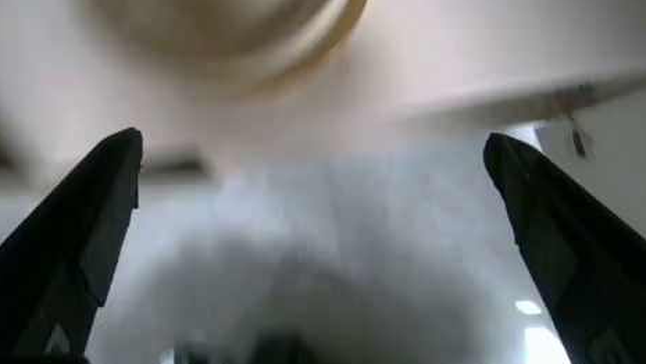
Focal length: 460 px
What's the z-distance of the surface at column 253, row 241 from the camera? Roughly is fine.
69 centimetres
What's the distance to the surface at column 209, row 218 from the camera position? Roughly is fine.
70 centimetres
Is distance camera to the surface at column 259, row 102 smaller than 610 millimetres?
yes
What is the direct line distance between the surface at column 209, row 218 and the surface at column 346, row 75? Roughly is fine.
50 centimetres
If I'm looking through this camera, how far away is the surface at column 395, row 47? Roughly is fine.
25 centimetres
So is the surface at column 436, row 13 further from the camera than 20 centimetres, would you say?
yes
